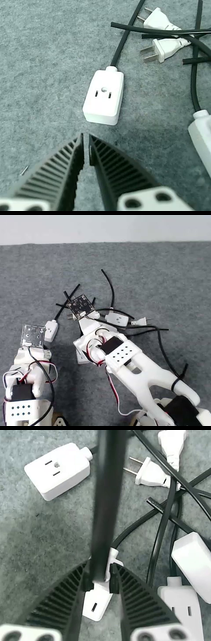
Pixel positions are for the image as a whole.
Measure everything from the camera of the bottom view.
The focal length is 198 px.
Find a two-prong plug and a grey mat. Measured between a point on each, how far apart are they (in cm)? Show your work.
Two-prong plug: at (153, 473), depth: about 17.0 cm
Grey mat: at (9, 531), depth: about 17.9 cm
Difference in the image plane: about 13.6 cm
Depth difference = 17.9 - 17.0 = 0.9 cm
Distance = sqrt(difference in the image plane^2 + depth difference^2) = sqrt(13.6^2 + 0.9^2) = 13.6 cm
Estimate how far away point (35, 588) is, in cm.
17.2
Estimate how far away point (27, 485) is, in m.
0.185
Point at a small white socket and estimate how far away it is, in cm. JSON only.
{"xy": [96, 603], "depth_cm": 15.3}
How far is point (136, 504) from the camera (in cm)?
17.9
